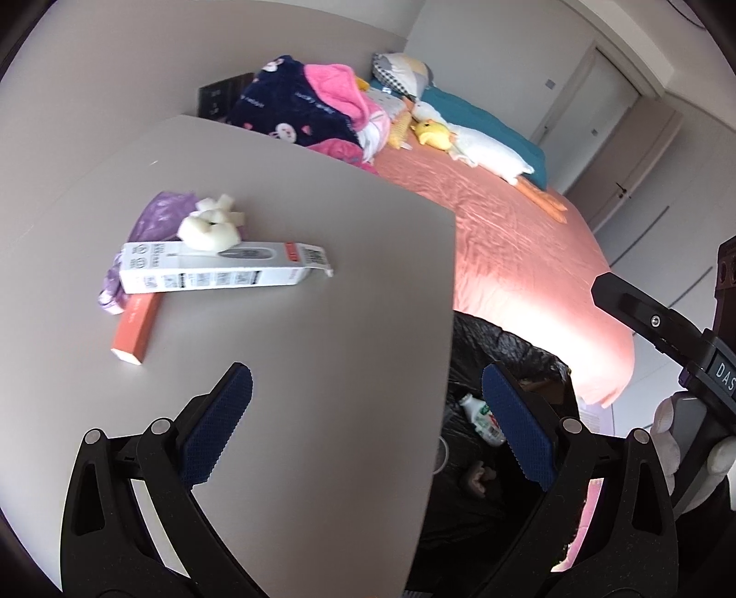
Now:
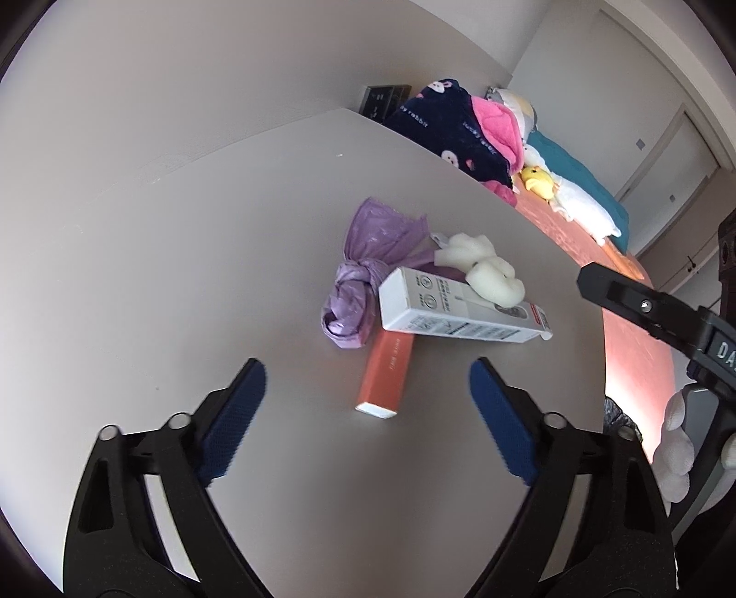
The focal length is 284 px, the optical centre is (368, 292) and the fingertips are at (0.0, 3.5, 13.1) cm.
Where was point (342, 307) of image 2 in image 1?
[106, 284]
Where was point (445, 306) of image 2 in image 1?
[154, 264]
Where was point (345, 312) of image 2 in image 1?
[106, 286]
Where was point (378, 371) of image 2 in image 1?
[120, 325]
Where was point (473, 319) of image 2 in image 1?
[186, 269]
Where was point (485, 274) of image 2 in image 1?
[186, 227]
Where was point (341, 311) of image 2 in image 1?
[105, 287]
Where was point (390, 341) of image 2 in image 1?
[134, 301]
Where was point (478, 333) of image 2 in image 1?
[212, 281]
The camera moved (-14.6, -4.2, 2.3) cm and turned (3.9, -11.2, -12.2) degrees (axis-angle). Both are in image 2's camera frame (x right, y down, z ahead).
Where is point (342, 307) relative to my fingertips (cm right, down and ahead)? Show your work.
Match in image 1: (106, 284)
Lens distortion: too large to triangulate
Estimated depth ≈ 15.7 cm
Right of the camera = (x - centre x) · depth / focal length = (342 - 368) · 15.7 / 284 = -1.4 cm
Down from the camera = (y - centre y) · depth / focal length = (307 - 292) · 15.7 / 284 = 0.8 cm
Offset = (right, down, depth) - fingertips = (-1.4, 0.8, 15.7) - (0.0, 3.5, 13.1) = (-1.4, -2.7, 2.6) cm
Between the fingers? no
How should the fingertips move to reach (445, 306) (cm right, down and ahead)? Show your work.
Match in image 1: (154, 264)
Lens distortion: too large to triangulate
Estimated depth ≈ 14.9 cm
Right of the camera = (x - centre x) · depth / focal length = (445 - 368) · 14.9 / 284 = 4.0 cm
Down from the camera = (y - centre y) · depth / focal length = (306 - 292) · 14.9 / 284 = 0.7 cm
Offset = (right, down, depth) - fingertips = (4.0, 0.7, 14.9) - (0.0, 3.5, 13.1) = (4.0, -2.8, 1.8) cm
Between the fingers? no
